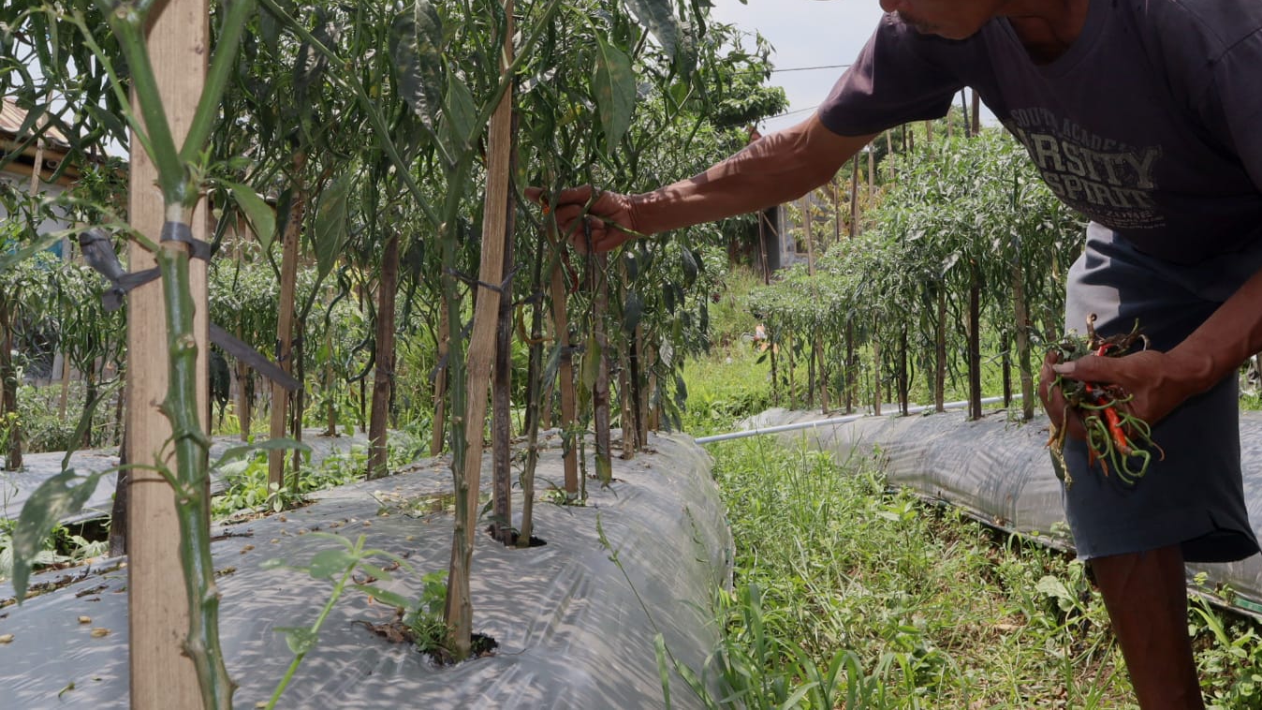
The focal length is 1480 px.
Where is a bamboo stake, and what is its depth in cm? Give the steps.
Pixel: (286, 316)
Edge pixels: (274, 484), (301, 151)
Size in the image = √((301 - 274)² + (484 - 151)²) = 334 px
True size ≈ 58.7 cm
Distance from the camera = focal length · true size / size in the image = 1480 · 58.7 / 334 = 260.1 cm
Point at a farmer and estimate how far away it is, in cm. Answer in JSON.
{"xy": [1170, 205], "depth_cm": 154.4}
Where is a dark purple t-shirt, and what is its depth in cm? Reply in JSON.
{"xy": [1163, 91], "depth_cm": 145.9}
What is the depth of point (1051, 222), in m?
3.473
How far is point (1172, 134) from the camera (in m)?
1.485
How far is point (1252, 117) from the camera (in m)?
1.353
